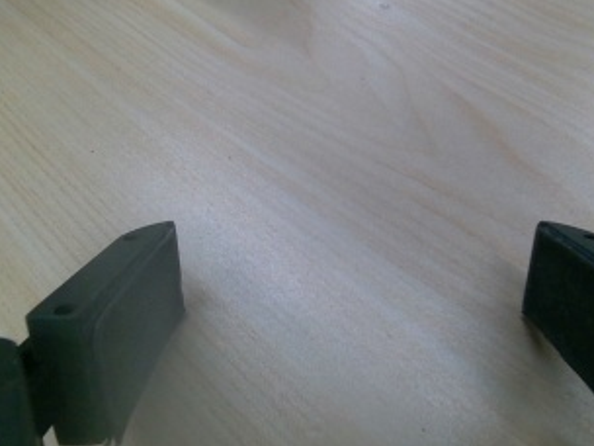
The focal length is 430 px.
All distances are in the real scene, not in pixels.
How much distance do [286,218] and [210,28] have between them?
0.268 feet

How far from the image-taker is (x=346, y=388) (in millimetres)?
94

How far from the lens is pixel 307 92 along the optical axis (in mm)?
134

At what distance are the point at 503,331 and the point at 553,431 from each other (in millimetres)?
22

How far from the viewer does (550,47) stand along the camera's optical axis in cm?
13.9

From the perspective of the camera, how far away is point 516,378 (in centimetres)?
9.2

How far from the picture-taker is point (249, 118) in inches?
5.14

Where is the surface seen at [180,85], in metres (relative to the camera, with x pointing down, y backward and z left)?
(-0.045, -0.138, 0.037)

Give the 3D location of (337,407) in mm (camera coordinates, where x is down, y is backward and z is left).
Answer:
(40, -92, -9)

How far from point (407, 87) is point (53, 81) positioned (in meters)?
0.115

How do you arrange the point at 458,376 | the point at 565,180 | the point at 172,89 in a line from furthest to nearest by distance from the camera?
1. the point at 172,89
2. the point at 565,180
3. the point at 458,376

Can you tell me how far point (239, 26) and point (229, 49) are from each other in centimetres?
1.2

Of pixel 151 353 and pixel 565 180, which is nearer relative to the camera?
pixel 151 353

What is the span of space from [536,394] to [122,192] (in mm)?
115

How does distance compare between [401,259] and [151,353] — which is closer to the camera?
[151,353]

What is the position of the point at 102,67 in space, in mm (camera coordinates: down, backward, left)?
(-52, -144, 65)

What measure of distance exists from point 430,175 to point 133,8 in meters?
0.124

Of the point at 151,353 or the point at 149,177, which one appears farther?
the point at 149,177

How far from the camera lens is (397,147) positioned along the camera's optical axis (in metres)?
0.123

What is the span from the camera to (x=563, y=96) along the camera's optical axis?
12.9cm

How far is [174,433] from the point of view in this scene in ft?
0.302

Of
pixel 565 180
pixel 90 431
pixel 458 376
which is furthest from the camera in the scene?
pixel 565 180

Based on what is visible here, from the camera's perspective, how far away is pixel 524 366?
9.3 centimetres
